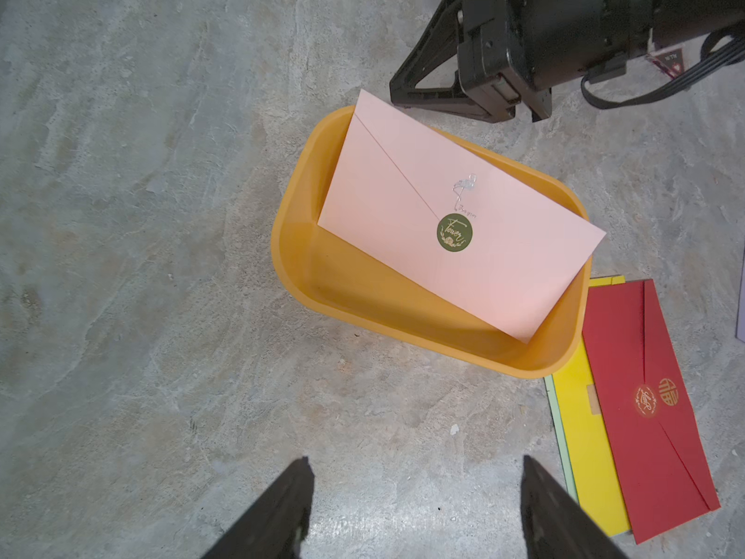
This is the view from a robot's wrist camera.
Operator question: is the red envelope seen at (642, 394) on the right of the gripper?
Yes
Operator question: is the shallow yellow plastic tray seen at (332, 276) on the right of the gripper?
No
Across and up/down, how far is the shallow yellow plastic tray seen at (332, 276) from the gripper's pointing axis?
Left by 7.7 cm and down by 2.7 cm
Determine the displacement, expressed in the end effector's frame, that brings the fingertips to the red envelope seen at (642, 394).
Right by 22.5 cm, down by 14.0 cm and forward by 17.3 cm
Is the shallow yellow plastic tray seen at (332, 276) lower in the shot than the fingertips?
No
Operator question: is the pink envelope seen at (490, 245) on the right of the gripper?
Yes
